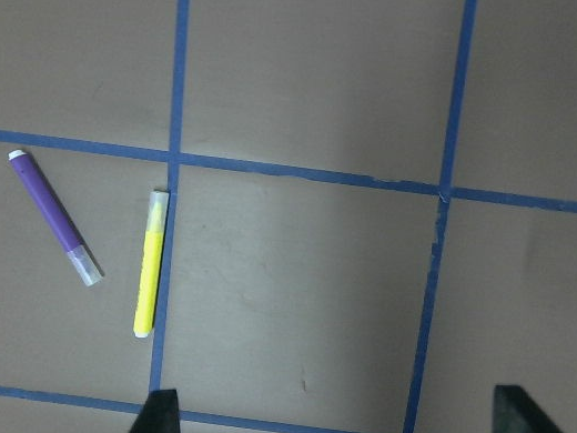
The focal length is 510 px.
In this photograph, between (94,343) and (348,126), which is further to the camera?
(94,343)

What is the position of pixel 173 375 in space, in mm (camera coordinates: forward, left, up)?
(483, 107, -149)

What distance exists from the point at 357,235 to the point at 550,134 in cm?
18.8

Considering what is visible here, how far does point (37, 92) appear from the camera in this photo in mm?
449

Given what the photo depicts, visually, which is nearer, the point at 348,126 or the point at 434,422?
the point at 348,126

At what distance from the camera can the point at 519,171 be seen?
449mm

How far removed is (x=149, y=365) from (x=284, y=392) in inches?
5.07

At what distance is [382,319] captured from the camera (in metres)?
0.471

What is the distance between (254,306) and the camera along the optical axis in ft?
1.548

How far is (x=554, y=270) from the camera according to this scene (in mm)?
461

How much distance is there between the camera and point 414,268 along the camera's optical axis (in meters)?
0.463

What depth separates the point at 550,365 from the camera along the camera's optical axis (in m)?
0.473

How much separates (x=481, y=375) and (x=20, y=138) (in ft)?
1.537

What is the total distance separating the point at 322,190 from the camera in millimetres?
455

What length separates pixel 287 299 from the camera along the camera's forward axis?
18.51 inches

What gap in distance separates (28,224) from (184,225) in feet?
0.464

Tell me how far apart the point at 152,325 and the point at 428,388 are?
0.861 feet

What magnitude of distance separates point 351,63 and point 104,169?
234mm

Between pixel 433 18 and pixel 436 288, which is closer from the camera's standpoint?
pixel 433 18

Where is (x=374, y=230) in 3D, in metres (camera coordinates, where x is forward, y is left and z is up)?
(0.459, -0.077, -0.012)

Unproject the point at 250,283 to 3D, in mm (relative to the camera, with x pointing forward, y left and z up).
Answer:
(469, 35, -61)
